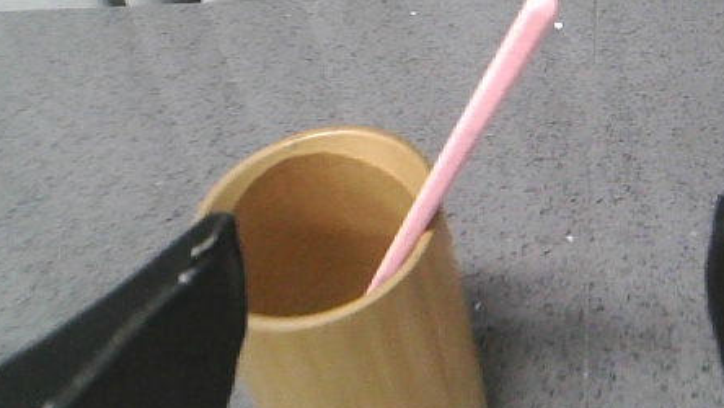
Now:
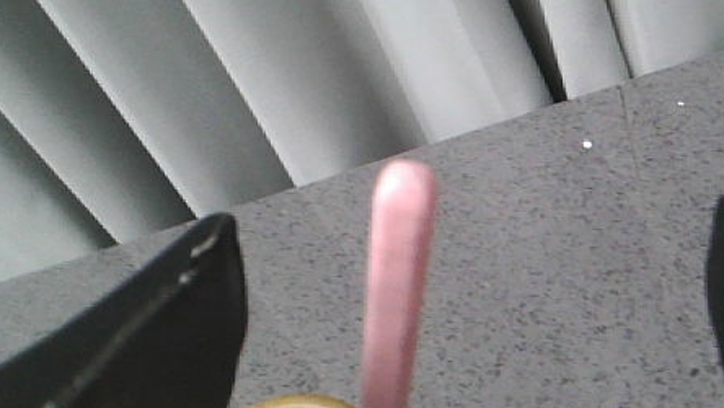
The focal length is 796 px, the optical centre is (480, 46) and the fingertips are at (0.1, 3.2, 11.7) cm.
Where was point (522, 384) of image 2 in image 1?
[471, 182]
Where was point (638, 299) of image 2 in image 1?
[572, 145]
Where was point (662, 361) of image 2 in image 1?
[579, 189]
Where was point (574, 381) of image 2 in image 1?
[511, 188]
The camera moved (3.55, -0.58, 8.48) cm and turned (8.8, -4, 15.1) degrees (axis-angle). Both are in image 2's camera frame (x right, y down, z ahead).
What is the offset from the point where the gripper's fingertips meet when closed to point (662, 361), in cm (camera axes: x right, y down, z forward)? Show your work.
Match in image 1: (579, 189)
Lens distortion: small
Without the rotation = (579, 189) rotated by (-8.8, 4, -15.1) degrees = (693, 281)
Parallax in y = 281 - 361 = -80 px
Pixels from centre = 281 - 46 = 235 px
Depth = (focal length * move down - pixels from centre * move ahead) / parallax = (796 * (-0.58) - 235 * 8.48) / (-80) = (-461.68 - 1992.8) / (-80) = -2454.48 / (-80) = 30.7 cm
Right of the camera = (x - centre x) * depth / focal length = (662 - 480) * 30.7 / 796 = 7.0 cm
Down from the camera = (y - centre y) * depth / focal length = (361 - 46) * 30.7 / 796 = 12.1 cm
Offset = (right, down, depth) - fingertips = (7.0, 12.1, 30.7) - (0.1, 3.2, 11.7) = (6.9, 8.9, 19.0) cm
Between the fingers? no
